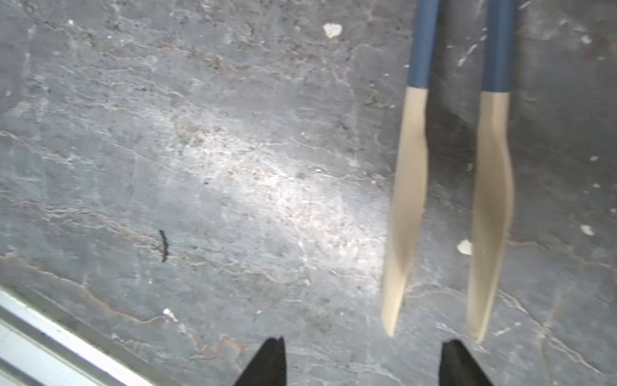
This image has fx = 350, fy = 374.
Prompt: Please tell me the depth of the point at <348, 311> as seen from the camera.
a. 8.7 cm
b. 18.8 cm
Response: b

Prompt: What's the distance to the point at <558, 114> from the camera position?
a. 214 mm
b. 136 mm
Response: b

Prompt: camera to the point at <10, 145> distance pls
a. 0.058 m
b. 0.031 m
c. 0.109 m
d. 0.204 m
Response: d

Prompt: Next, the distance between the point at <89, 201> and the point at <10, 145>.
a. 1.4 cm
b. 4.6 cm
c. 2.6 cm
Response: b

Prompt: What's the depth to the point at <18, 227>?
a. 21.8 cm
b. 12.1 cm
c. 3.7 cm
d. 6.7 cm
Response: a

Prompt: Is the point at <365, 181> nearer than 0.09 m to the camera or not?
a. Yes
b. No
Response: b

